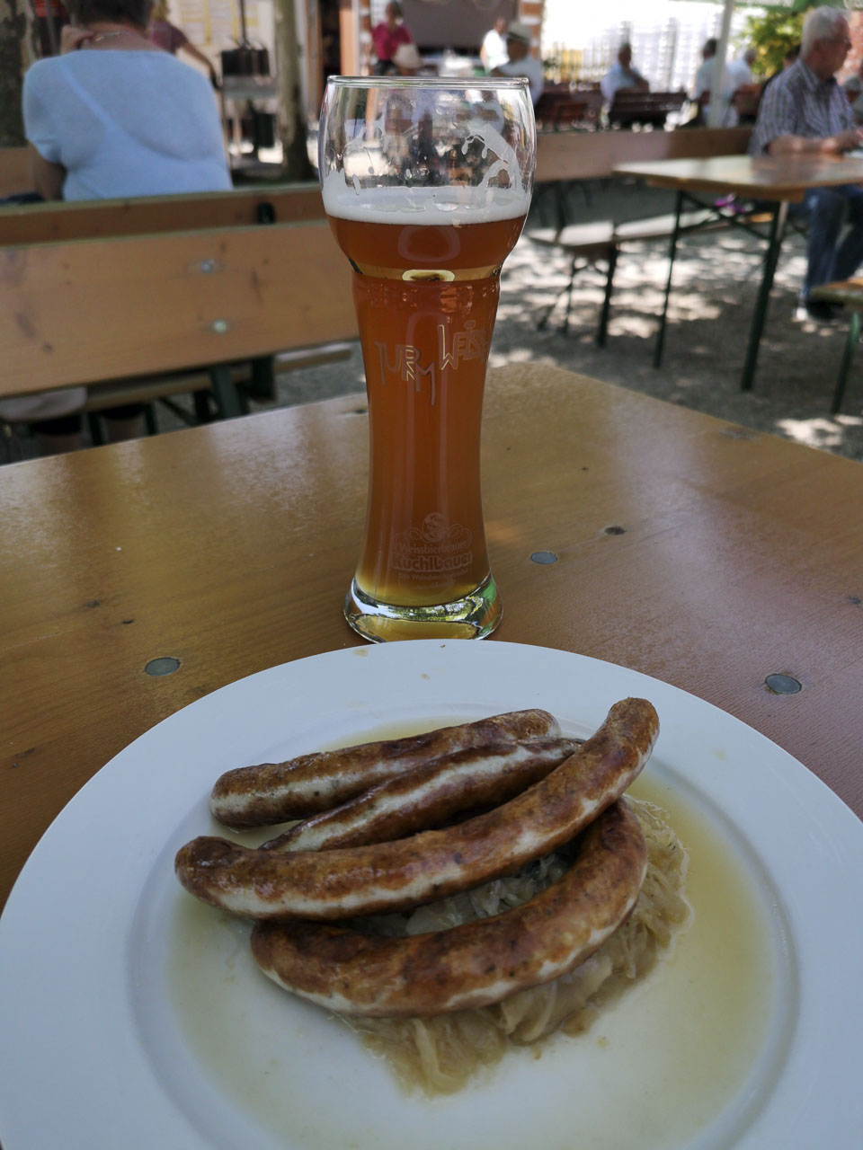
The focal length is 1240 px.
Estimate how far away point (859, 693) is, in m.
0.463
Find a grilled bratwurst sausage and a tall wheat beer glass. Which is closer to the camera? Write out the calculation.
Grilled bratwurst sausage: at (431, 848), depth ≈ 39.1 cm
Tall wheat beer glass: at (424, 329), depth ≈ 46.3 cm
Comparison: 39.1 < 46.3
Closer to the camera: grilled bratwurst sausage
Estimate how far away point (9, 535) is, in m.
0.524
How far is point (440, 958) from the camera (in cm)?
38.6
